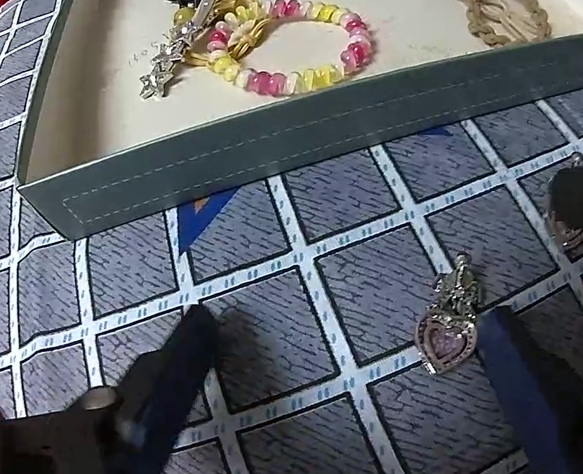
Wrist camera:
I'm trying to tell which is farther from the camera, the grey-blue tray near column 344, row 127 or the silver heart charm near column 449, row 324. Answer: grey-blue tray
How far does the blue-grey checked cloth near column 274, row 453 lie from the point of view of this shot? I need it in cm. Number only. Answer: 10.9
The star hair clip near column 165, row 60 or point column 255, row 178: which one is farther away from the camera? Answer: star hair clip near column 165, row 60
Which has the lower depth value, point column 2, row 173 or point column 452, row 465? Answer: point column 452, row 465
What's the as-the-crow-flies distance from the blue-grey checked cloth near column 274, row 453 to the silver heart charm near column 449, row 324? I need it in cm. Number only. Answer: 6.2
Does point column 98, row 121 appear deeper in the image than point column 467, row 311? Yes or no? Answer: Yes
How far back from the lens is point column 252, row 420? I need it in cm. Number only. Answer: 11.5
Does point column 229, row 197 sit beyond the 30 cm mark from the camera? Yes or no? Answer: No
